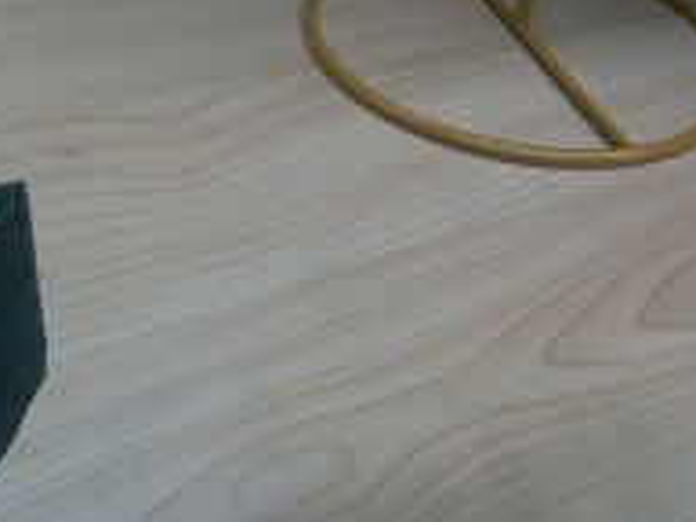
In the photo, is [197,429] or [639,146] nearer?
[197,429]

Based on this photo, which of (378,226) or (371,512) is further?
(378,226)

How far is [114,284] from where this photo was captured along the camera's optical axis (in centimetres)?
18.9

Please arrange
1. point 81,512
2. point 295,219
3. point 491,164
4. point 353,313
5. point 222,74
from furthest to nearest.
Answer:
point 222,74 → point 491,164 → point 295,219 → point 353,313 → point 81,512

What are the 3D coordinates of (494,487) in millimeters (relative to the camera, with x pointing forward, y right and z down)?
(162, 29, 45)

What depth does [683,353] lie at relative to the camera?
190mm

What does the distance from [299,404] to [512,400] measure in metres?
0.047

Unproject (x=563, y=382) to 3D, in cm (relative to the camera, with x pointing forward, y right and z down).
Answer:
(18.1, 4.9, 2.7)

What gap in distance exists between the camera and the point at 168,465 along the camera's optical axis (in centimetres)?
15.9

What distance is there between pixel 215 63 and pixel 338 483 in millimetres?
155

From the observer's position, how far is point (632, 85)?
0.891ft

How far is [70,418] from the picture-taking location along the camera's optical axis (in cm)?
16.4

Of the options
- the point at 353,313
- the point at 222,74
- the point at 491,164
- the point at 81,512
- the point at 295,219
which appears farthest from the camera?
the point at 222,74

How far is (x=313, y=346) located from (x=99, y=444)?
0.164ft

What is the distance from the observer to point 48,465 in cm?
15.7

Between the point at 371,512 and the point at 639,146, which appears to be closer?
the point at 371,512

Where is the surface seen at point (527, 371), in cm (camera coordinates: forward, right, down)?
(18.2, 4.1, 2.5)

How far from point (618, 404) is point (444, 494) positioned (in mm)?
47

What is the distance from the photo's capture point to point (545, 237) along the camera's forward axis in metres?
0.213

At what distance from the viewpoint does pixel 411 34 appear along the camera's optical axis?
28.3 cm

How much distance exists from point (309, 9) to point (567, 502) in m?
0.195

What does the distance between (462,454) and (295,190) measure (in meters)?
0.088

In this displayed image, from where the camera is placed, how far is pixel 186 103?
0.796 feet
